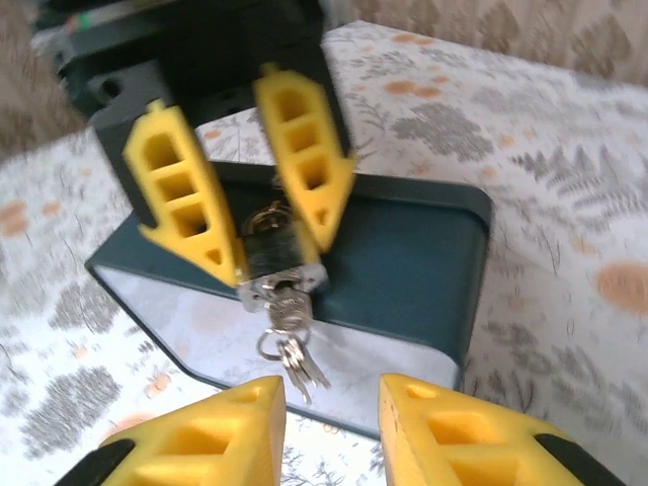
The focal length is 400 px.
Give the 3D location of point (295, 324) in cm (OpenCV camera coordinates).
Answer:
(-1.0, 2.5, 12.2)

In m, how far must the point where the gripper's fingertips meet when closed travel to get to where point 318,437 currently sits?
0.15

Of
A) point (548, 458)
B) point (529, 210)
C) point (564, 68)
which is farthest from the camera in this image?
point (564, 68)

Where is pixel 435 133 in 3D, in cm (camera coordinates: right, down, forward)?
(11.9, -11.9, 43.0)

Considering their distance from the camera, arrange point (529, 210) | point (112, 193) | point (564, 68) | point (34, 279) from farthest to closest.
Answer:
1. point (564, 68)
2. point (112, 193)
3. point (34, 279)
4. point (529, 210)

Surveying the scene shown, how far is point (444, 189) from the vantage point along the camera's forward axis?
0.543ft

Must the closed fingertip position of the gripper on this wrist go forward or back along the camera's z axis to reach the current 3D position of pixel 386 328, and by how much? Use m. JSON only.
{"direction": "forward", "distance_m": 0.036}

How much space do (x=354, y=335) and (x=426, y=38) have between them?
2.062 ft

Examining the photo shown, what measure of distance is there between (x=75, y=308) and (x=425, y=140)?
369 mm

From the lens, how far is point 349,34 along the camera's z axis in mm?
699

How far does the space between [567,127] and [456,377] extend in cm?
37.7

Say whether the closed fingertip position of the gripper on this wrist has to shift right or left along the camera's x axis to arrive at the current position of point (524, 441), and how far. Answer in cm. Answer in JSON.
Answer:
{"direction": "right", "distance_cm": 3.0}

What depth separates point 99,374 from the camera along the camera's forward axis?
0.28 metres

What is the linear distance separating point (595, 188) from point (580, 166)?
3.3 centimetres

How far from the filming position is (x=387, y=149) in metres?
0.42

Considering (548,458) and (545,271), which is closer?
(548,458)

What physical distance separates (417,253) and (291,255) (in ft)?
0.16

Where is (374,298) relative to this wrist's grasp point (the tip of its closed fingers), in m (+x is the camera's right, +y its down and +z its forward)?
(0.015, -0.016, 0.044)

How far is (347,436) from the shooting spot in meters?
0.22

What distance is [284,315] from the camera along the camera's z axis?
12.5 cm

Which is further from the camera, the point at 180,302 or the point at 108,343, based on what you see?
the point at 108,343

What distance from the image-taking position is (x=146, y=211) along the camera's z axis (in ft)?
0.41

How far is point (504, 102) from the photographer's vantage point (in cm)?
45.5

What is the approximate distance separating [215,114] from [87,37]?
6.3 centimetres

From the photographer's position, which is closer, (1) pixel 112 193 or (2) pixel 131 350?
(2) pixel 131 350

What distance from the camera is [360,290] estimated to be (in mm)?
140

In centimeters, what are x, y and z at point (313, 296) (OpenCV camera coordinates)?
(-0.5, 1.9, 14.0)
